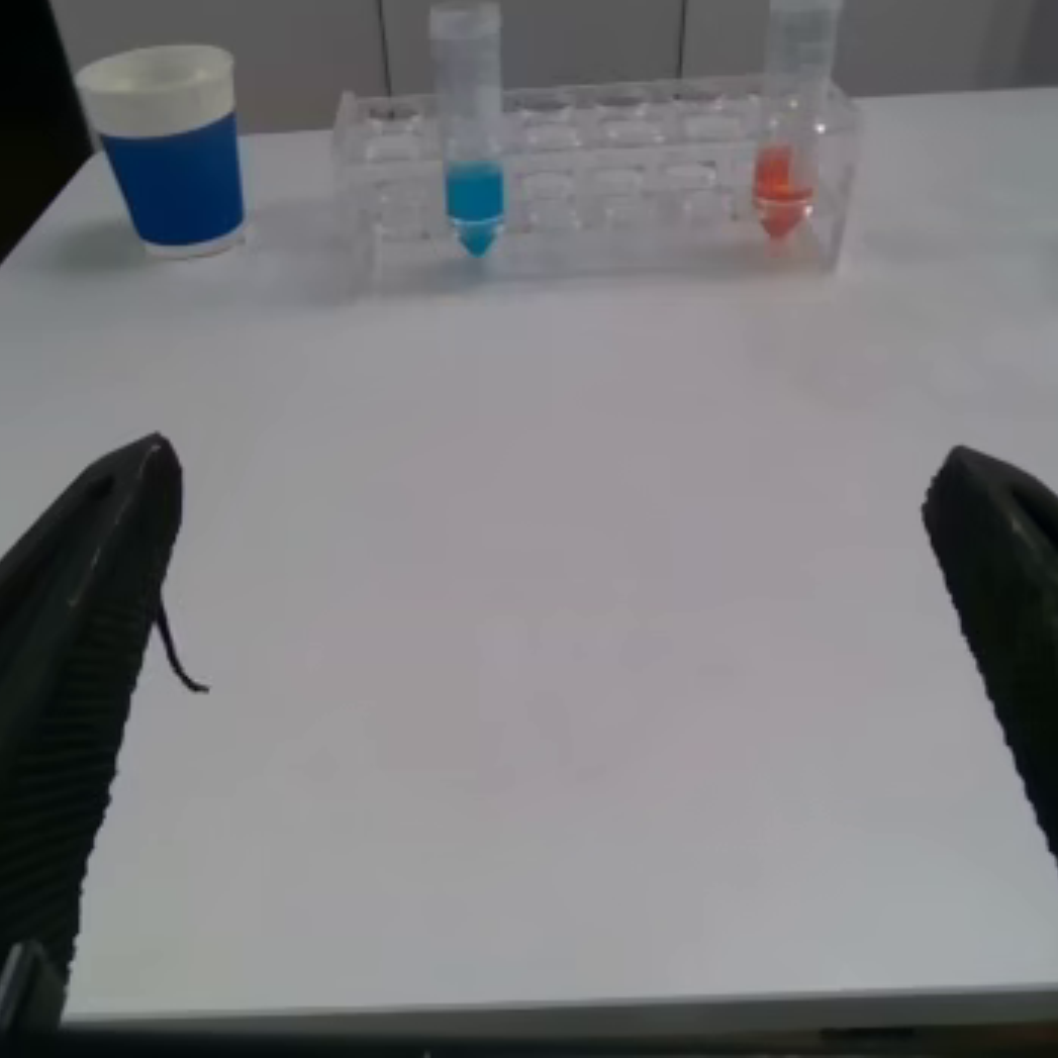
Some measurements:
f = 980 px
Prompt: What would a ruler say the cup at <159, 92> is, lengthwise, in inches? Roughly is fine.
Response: 4 inches.

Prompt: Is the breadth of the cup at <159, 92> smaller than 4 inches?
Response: Yes.

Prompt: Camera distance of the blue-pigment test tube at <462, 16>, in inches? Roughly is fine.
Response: 17 inches.

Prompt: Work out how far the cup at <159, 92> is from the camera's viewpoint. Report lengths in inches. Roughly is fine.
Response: 18 inches.

